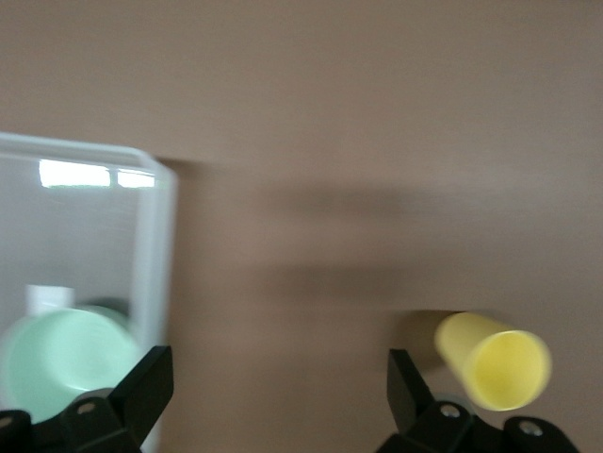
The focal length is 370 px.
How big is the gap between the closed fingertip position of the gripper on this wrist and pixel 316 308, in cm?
22.4

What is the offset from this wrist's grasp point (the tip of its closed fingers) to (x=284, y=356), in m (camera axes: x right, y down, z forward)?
(-0.011, 0.071, 0.224)

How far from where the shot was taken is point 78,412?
0.333ft

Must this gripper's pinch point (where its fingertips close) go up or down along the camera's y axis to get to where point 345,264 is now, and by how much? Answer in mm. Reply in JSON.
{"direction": "up", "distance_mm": 26}

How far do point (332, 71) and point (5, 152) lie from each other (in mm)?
322

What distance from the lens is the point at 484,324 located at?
1.175ft

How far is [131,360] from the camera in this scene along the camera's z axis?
371 mm

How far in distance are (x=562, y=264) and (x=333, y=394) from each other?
0.977ft

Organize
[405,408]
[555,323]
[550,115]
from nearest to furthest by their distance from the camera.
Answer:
[405,408] → [550,115] → [555,323]

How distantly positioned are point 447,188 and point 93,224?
0.36m

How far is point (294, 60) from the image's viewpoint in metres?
0.36

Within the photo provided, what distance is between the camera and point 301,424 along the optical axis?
0.40 metres

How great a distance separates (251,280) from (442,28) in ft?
1.06

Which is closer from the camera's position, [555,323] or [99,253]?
[99,253]

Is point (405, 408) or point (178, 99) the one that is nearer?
point (405, 408)

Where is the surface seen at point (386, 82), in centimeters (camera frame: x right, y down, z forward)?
(8.4, -15.1, 37.1)

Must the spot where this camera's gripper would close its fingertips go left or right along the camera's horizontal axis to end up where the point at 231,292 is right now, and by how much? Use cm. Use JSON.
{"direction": "left", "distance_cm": 6.5}

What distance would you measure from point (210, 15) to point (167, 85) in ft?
0.26

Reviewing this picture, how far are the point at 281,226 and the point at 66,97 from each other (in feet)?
0.78

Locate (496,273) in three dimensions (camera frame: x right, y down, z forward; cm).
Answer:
(21.3, 4.7, 40.4)

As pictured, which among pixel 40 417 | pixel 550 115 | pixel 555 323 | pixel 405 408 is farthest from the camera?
pixel 555 323

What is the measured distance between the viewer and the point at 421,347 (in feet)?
1.32

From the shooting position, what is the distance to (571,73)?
0.39 m

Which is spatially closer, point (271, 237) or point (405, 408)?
point (405, 408)

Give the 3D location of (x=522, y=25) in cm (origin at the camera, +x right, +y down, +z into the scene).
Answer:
(22.9, -21.5, 37.9)

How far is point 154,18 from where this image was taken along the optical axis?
343 mm

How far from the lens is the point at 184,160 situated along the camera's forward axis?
35.9 centimetres
